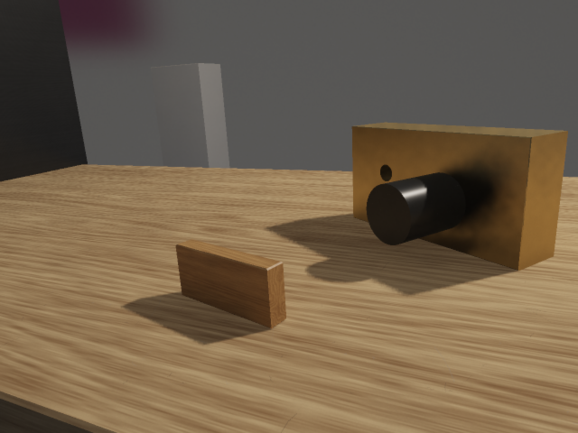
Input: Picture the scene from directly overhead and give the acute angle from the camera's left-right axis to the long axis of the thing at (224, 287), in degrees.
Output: 39
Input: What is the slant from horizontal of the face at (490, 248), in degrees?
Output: 90
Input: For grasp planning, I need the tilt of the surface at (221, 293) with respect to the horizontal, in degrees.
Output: 90
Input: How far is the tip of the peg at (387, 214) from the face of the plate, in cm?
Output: 6
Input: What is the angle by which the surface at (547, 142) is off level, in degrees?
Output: 90
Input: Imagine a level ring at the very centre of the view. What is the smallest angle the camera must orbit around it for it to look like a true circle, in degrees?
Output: 74
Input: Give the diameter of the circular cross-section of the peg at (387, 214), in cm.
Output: 5
